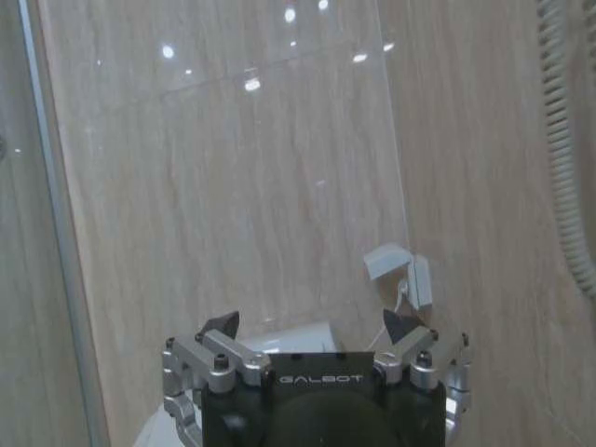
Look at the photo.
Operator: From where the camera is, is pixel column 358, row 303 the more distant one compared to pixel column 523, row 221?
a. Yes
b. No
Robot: a
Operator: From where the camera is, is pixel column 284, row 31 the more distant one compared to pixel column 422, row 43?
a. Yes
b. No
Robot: a
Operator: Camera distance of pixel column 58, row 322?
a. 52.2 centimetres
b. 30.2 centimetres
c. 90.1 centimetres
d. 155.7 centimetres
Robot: c
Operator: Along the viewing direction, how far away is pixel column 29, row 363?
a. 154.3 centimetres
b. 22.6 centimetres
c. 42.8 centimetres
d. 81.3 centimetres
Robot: d
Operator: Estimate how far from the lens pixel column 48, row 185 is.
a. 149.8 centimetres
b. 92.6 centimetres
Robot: b
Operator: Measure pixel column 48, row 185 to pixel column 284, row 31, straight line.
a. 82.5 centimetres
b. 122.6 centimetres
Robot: a
